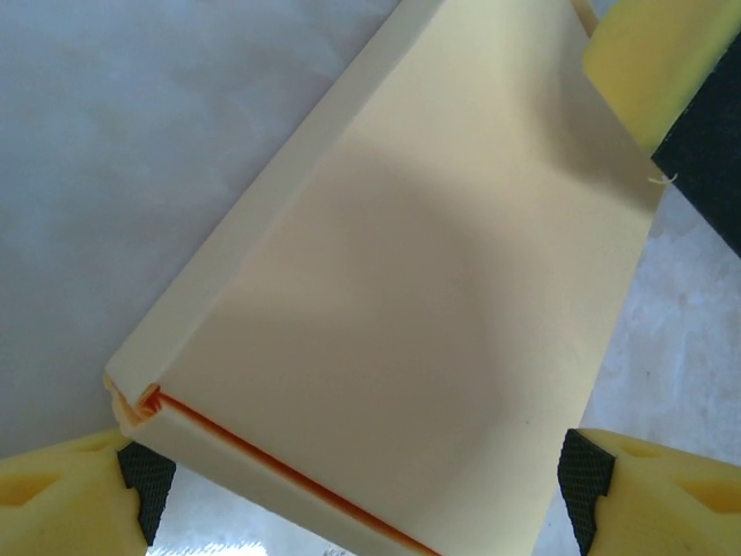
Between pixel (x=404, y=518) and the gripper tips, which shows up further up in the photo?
the gripper tips
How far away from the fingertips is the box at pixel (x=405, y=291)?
0.034 m
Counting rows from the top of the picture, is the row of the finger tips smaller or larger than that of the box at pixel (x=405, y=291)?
larger
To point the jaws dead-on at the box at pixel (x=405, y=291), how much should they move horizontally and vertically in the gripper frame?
0.008 m to the right, 0.026 m up
